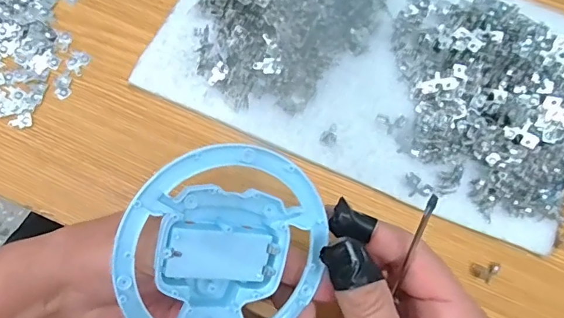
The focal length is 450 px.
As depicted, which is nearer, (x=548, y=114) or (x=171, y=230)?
(x=171, y=230)

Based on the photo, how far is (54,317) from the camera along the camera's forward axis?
0.237 m

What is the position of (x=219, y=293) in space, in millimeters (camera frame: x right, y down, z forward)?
(-33, 69, 228)

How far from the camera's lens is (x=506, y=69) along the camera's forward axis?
1.120 feet

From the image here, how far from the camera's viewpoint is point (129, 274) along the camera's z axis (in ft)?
0.621

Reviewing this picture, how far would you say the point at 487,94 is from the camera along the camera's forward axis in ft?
1.113

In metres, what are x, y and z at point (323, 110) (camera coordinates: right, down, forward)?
(0.026, -0.033, 0.328)

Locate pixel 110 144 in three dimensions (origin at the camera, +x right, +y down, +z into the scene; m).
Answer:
(-0.120, -0.010, 0.301)

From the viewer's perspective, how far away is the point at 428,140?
1.106 ft

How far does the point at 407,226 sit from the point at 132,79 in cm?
21.4

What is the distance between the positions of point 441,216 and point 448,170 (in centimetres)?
3.2

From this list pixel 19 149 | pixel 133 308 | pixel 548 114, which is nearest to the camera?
pixel 133 308

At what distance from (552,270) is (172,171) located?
27.7 centimetres

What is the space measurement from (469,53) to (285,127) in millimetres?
135

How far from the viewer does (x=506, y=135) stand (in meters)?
0.333

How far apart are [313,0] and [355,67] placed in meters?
0.057

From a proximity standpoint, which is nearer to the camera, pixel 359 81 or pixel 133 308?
pixel 133 308

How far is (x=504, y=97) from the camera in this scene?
338 mm

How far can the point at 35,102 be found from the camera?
29.5 cm

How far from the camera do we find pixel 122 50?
320 mm

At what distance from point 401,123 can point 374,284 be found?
0.510ft

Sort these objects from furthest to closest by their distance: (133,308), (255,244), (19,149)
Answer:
1. (19,149)
2. (255,244)
3. (133,308)

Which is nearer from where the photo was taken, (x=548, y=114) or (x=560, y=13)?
(x=548, y=114)
